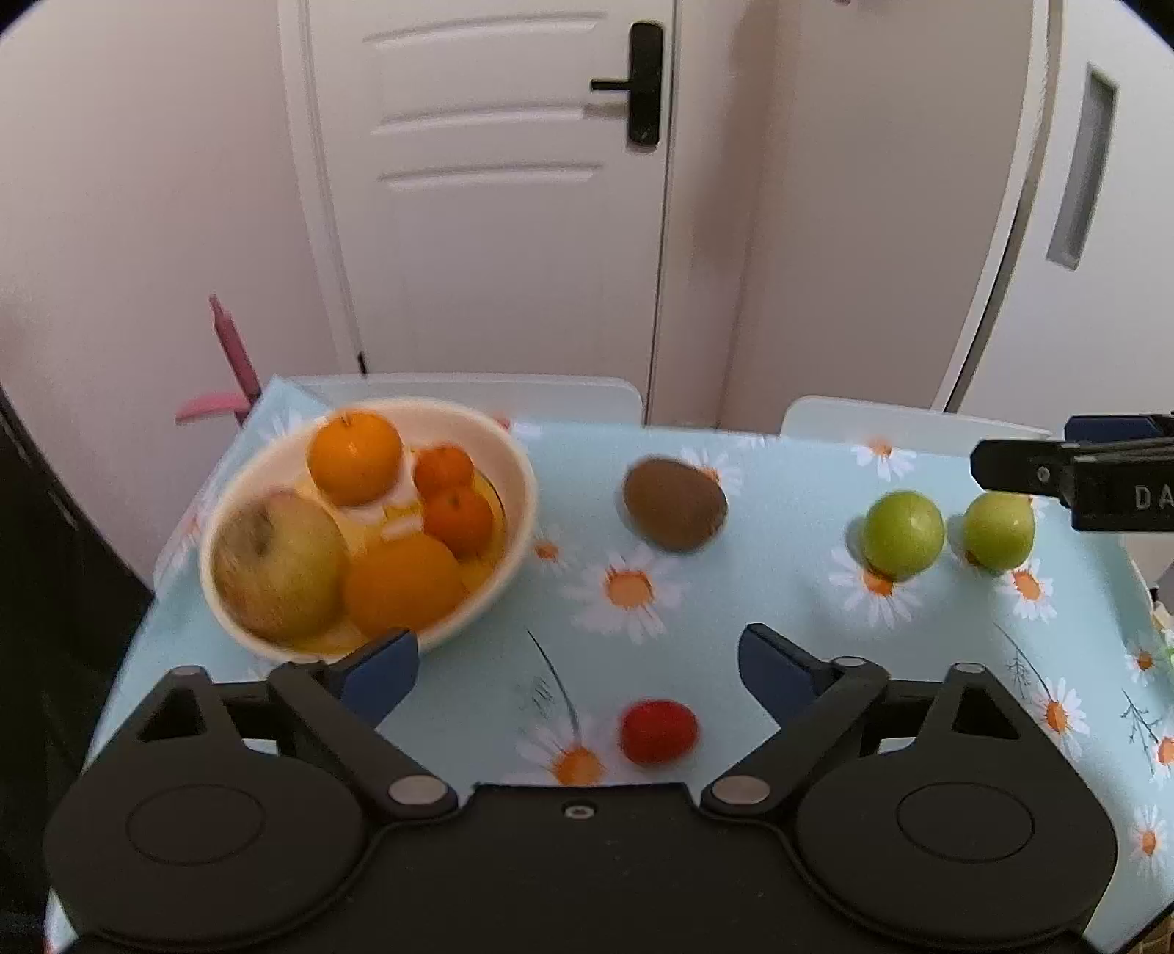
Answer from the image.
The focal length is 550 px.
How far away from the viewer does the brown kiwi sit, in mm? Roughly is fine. The estimated depth of the brown kiwi from the camera is 297 mm.
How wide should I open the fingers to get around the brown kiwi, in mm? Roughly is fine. The brown kiwi has a width of 62 mm.
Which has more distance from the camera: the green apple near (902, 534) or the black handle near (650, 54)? Ranking the black handle near (650, 54) and the green apple near (902, 534) by depth, the farther comes out as the black handle.
